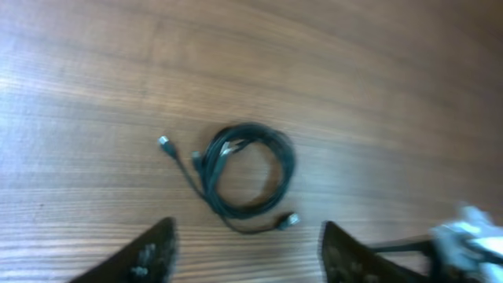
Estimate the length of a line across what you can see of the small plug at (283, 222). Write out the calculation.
True size ≈ 3.4 cm
Edge pixels: (276, 226), (298, 215)
Apparent size = √((298 − 276)² + (226 − 215)²) = 25 px
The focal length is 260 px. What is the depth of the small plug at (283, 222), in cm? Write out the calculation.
Depth = focal length × true size ÷ apparent size = 260 × 3.4 ÷ 25 = 35.4 cm
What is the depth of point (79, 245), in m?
0.25
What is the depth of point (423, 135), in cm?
46.5
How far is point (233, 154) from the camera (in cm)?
31.4
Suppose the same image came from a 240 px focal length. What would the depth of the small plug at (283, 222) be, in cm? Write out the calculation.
Depth = focal length × true size ÷ apparent size = 240 × 3.4 ÷ 25 = 32.6 cm
